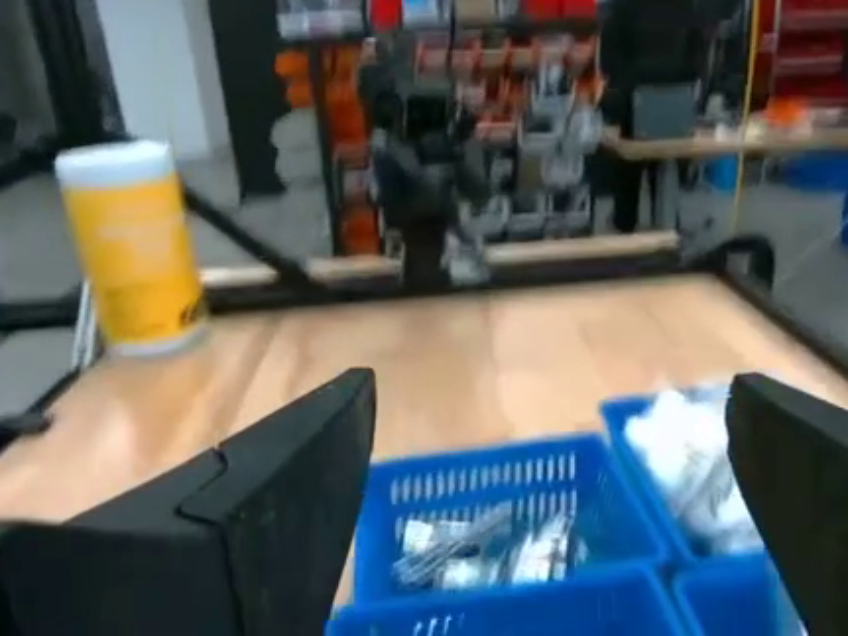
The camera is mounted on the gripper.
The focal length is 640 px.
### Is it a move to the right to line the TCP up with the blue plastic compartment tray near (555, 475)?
Yep.

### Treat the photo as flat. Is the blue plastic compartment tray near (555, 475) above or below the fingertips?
The blue plastic compartment tray near (555, 475) appears below the fingertips in the photo.

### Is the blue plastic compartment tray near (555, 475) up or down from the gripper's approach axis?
You'd move down.

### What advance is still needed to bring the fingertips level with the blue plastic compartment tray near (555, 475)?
23.7 centimetres ahead.

